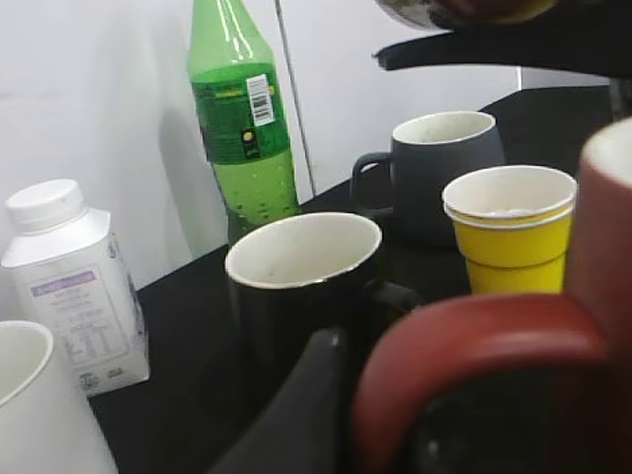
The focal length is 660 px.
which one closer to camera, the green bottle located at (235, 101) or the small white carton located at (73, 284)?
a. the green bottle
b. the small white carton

b

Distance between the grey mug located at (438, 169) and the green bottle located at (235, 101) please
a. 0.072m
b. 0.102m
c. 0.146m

c

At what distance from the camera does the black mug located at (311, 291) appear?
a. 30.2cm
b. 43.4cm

a

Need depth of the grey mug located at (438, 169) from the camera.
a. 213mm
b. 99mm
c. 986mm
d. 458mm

d

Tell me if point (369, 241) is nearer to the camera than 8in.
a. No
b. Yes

a

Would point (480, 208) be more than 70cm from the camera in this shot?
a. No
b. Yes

a

